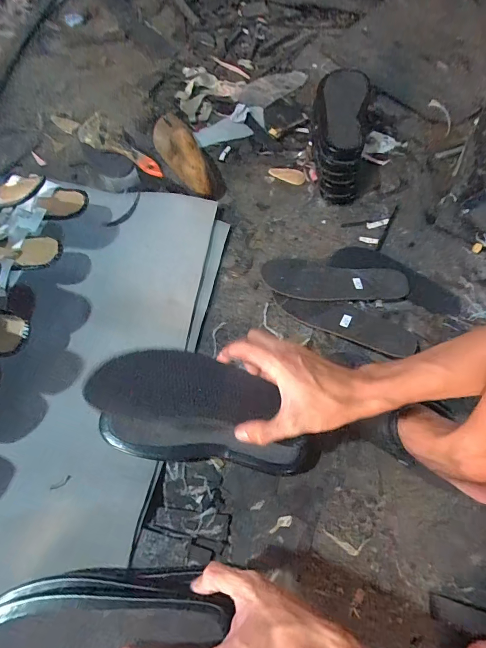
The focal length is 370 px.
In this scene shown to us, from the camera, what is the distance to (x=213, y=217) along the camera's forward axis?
2.188ft

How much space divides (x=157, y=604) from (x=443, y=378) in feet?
1.145

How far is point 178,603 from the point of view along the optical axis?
1.147ft

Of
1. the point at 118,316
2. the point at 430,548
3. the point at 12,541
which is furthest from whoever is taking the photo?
the point at 118,316

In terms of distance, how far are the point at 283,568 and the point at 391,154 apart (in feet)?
2.605

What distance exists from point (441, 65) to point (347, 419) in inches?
38.72

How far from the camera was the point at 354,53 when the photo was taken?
954mm

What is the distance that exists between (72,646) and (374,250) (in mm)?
665

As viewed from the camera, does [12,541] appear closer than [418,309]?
Yes

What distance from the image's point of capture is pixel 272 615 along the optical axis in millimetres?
299

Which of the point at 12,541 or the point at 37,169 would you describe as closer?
the point at 12,541

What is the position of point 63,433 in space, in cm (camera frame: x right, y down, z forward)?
(-23.8, 14.5, 48.9)

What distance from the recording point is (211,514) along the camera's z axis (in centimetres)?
46.2

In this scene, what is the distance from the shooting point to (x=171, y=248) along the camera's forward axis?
0.643 meters

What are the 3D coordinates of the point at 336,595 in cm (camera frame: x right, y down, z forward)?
(10.9, 31.6, 42.9)

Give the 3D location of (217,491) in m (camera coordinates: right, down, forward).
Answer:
(-0.033, 0.217, 0.479)

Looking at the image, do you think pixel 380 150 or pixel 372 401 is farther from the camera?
pixel 380 150

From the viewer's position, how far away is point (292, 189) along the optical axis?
2.413ft

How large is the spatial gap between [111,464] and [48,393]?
13.9 centimetres

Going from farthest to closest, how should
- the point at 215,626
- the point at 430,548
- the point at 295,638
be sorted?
the point at 430,548, the point at 215,626, the point at 295,638

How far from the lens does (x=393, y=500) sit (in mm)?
480

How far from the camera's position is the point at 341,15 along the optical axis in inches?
39.75

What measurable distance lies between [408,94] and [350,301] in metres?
0.672
